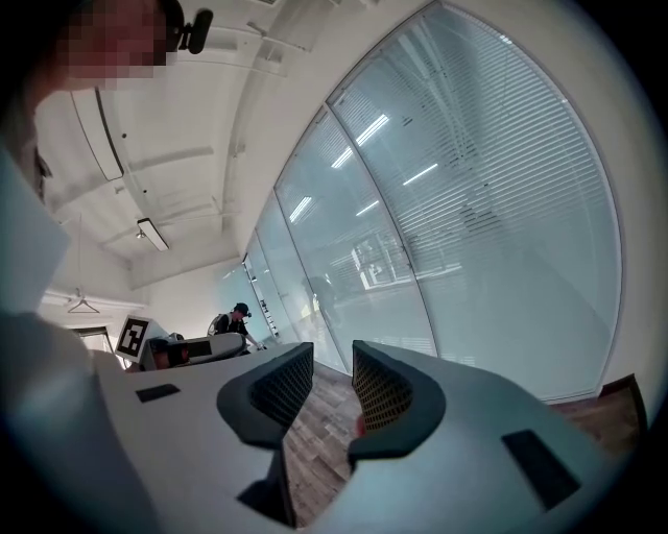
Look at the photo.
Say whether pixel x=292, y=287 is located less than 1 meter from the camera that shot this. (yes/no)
no

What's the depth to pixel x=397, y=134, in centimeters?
68.5 centimeters

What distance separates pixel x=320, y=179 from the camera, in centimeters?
119.3 centimeters

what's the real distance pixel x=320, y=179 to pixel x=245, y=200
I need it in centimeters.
216.9 centimeters

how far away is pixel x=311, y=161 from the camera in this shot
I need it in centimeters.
120.3 centimeters

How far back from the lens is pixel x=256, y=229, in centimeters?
264.8 centimeters

